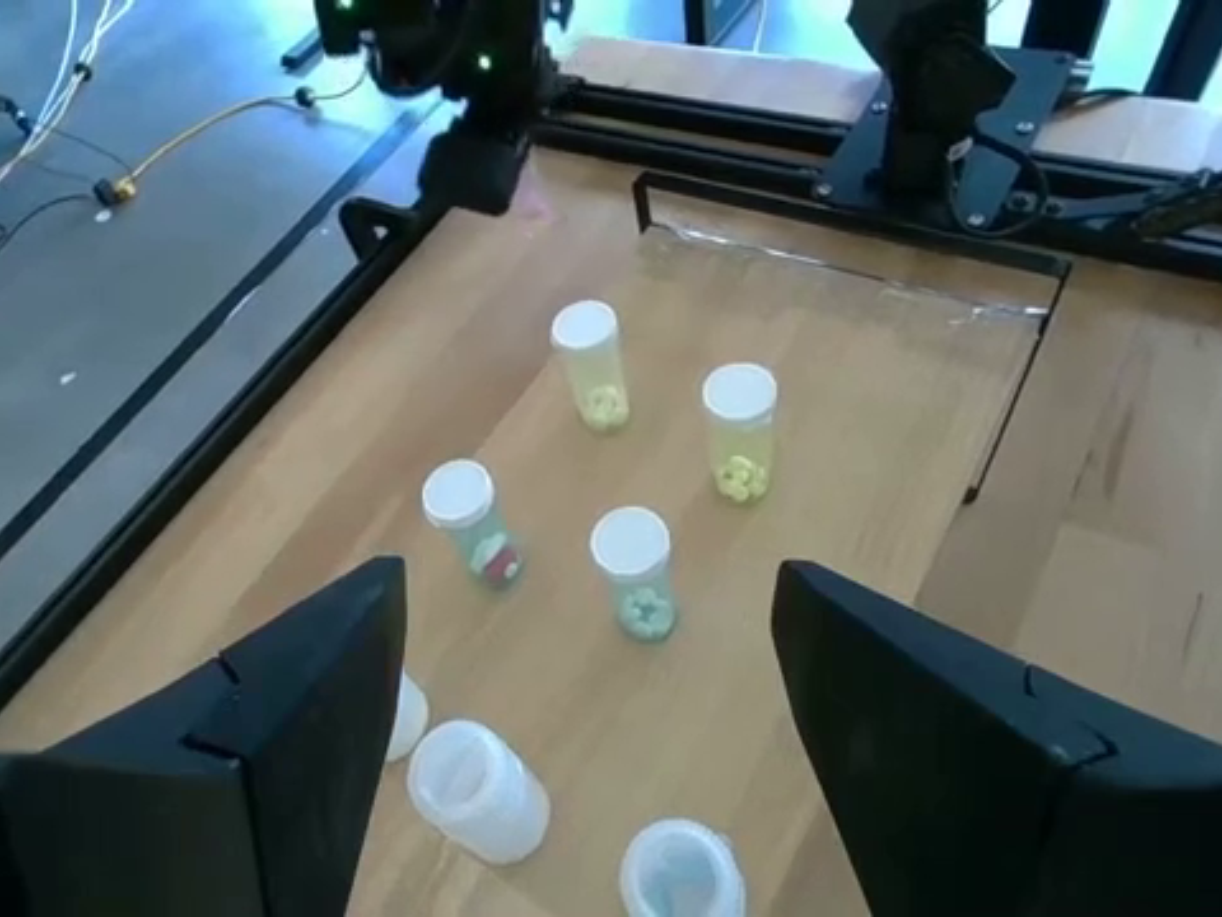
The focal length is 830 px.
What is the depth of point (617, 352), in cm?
34.4
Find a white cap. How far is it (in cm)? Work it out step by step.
Position in the image: (742, 385)
Edge pixels: (703, 392), (777, 392)
Span in the image = 777 − 703 = 74 px
Actual span ≈ 2.6 cm
Depth = focal length × actual span ÷ span in the image = 830 × 2.6 ÷ 74 = 29.2 cm
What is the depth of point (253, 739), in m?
0.06
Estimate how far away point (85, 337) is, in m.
2.22
